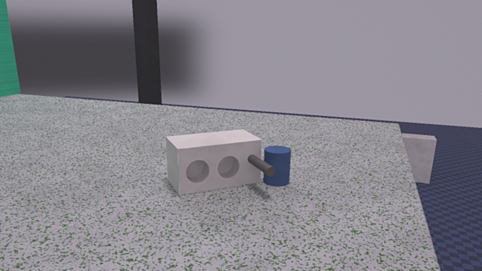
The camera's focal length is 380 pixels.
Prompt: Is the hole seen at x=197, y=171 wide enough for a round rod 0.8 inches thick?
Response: Yep.

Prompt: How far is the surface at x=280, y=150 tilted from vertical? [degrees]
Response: ~89°.

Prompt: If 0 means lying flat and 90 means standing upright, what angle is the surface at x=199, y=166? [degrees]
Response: ~90°.

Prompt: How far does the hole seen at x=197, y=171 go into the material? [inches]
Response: ~0.9 inches.

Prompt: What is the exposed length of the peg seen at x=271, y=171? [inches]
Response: ~2.1 inches.

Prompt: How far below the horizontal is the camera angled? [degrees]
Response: ~15°.

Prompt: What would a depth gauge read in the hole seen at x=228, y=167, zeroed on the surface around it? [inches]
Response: ~0.8 inches.

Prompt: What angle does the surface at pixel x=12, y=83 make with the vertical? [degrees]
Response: ~0°.

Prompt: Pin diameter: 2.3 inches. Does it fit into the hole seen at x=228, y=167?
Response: Nope.

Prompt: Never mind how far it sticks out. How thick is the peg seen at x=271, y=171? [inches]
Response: ~0.5 inches.

